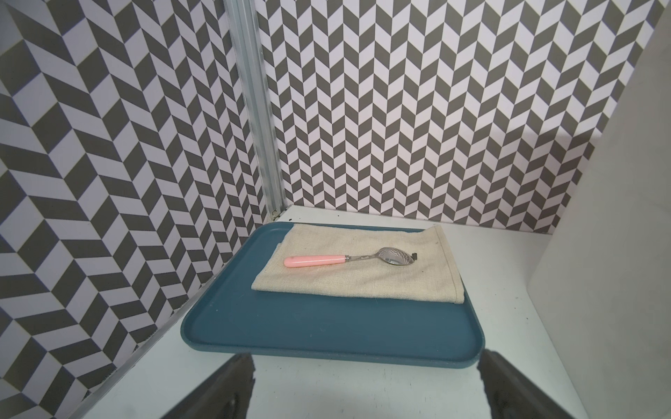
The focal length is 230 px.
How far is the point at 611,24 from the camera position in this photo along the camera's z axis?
317 millimetres

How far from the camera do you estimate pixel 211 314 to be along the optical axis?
0.923 feet

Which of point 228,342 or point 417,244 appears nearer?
point 228,342

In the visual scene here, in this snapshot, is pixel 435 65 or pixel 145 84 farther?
pixel 435 65

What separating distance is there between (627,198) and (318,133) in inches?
16.68

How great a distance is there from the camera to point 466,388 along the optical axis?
212 mm

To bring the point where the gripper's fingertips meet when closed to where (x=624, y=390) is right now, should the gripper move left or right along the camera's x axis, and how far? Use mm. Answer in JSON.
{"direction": "right", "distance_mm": 207}

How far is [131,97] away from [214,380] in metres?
0.312

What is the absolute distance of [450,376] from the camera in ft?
0.722

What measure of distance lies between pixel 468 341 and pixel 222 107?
453mm

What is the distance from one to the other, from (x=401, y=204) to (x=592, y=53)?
345 mm

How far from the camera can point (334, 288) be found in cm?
29.1

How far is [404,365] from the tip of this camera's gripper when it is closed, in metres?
0.161

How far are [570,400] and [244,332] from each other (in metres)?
0.316

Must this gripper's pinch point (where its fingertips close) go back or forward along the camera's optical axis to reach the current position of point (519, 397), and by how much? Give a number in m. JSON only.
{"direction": "back", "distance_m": 0.029}

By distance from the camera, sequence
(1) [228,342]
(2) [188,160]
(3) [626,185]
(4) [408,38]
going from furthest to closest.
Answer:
(4) [408,38], (2) [188,160], (1) [228,342], (3) [626,185]

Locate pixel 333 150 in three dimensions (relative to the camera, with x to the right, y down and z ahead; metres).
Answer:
(-0.044, -0.139, 0.468)

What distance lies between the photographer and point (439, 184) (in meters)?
0.456

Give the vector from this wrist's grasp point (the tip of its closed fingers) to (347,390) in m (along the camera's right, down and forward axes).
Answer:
(-0.008, 0.089, 0.115)

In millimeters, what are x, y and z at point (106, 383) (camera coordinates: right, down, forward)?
(-245, 144, 228)

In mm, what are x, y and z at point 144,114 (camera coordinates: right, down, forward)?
(-238, -116, 262)

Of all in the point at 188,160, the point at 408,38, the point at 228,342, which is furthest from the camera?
the point at 408,38

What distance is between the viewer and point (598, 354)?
0.201m

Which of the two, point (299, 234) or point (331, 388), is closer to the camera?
point (331, 388)

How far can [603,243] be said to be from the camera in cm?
21.3

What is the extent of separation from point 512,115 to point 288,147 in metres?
0.404

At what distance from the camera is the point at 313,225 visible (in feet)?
1.421
